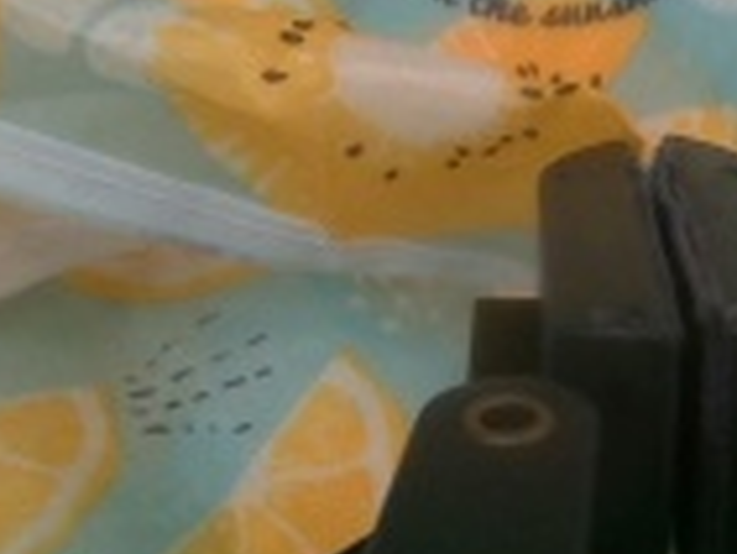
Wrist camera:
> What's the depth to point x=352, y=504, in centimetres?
around 10.0cm
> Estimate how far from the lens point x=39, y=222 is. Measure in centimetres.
around 11.9cm
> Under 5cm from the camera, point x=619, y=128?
no
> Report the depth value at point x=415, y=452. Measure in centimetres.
around 7.1cm
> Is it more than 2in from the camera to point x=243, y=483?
yes
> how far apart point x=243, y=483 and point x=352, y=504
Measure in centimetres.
around 1.2cm
